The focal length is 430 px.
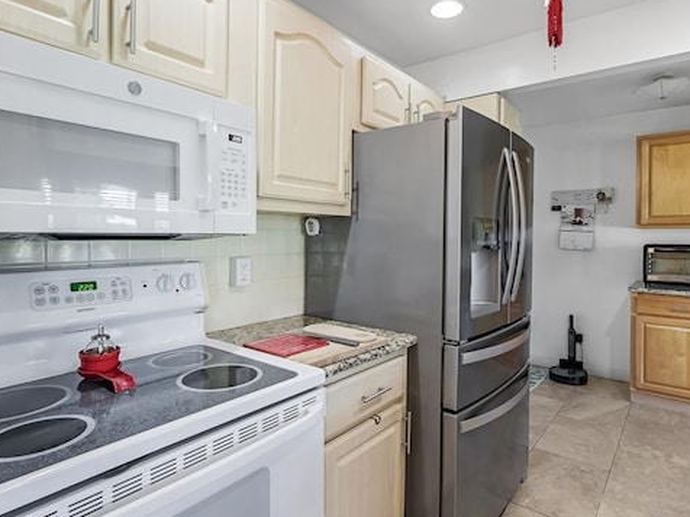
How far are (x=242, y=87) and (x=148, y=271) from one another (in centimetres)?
66

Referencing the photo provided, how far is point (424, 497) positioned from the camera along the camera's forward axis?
1643 mm

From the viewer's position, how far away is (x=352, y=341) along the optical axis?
60.9 inches

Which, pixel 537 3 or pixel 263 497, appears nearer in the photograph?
pixel 263 497

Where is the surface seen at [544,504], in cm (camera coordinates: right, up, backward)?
(94, -115, -205)

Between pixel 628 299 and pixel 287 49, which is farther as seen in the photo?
pixel 628 299

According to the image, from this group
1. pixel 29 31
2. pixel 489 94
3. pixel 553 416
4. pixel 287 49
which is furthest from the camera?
pixel 553 416

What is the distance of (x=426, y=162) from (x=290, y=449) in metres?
1.05

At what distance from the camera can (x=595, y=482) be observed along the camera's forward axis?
7.25 feet

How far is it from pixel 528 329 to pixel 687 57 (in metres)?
1.49

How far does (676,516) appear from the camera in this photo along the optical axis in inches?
76.8

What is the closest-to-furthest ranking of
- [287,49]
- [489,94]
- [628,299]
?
[287,49] < [489,94] < [628,299]

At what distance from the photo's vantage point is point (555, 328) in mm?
4059

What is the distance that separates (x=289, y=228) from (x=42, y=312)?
1017mm

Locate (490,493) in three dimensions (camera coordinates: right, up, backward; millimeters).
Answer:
(601, -961, -1796)

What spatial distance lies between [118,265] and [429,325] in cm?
107

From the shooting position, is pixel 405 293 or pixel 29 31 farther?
pixel 405 293

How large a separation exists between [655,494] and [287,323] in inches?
78.2

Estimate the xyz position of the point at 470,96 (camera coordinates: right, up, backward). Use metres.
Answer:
(0.76, 0.98, -2.55)

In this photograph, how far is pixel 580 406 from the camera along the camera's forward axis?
3.19 m

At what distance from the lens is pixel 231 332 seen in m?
1.71

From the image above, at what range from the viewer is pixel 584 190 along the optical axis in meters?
3.81

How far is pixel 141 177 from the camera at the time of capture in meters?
1.12
